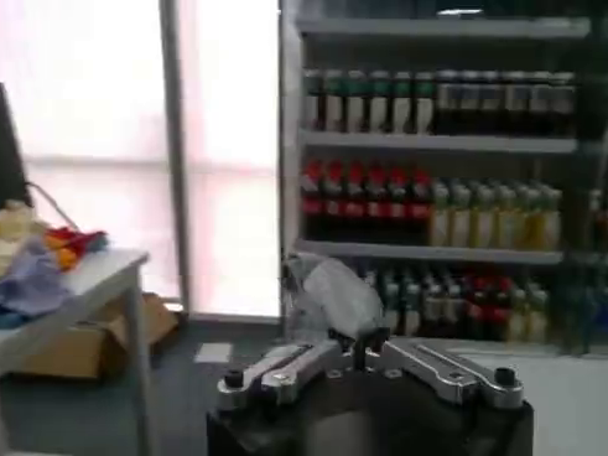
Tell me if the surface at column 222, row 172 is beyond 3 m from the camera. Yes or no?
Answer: No
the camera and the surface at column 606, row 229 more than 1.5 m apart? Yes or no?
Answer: No
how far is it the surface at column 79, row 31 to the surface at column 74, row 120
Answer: 0.41 m
